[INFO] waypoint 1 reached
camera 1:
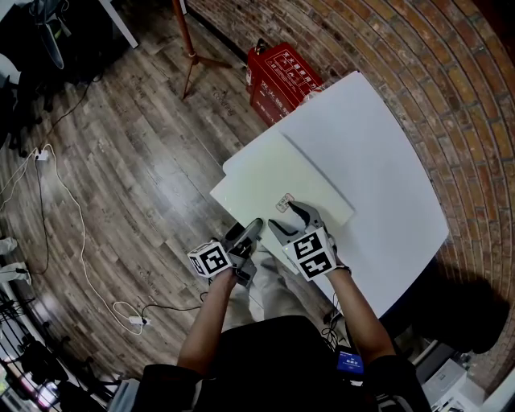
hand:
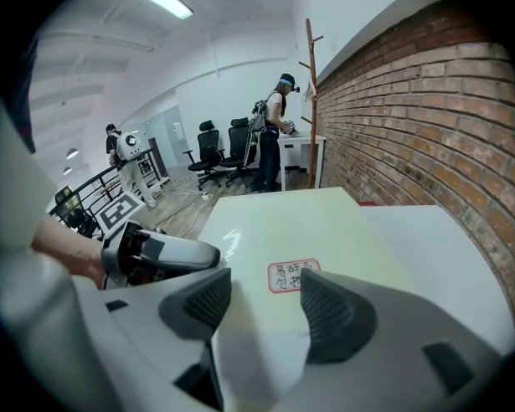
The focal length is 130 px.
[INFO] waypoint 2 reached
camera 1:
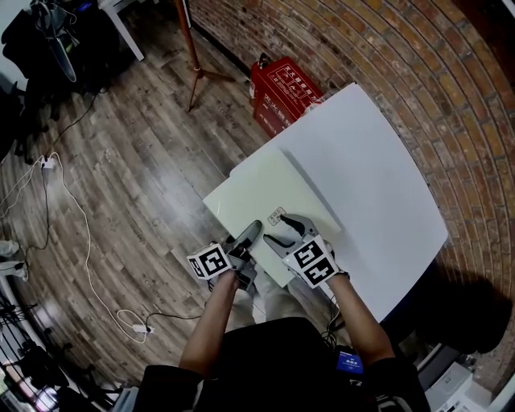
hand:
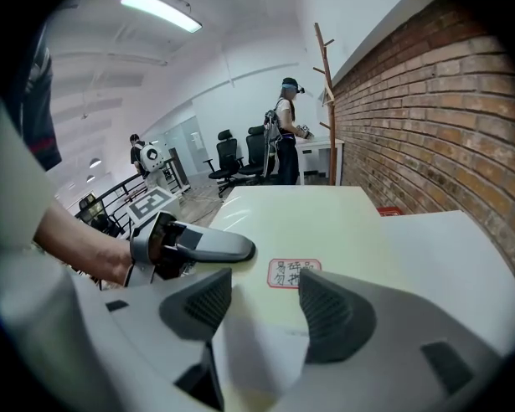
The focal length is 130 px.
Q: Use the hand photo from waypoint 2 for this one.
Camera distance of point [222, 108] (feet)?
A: Roughly 7.0 feet.
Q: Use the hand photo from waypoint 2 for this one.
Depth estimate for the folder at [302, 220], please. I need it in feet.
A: Its depth is about 0.5 feet.
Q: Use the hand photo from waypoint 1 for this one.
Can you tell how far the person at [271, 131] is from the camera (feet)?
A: 4.4 feet or so.
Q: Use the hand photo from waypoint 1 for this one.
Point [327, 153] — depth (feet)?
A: It's about 4.3 feet away.
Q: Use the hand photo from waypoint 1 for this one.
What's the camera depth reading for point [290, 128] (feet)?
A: Maybe 4.4 feet.
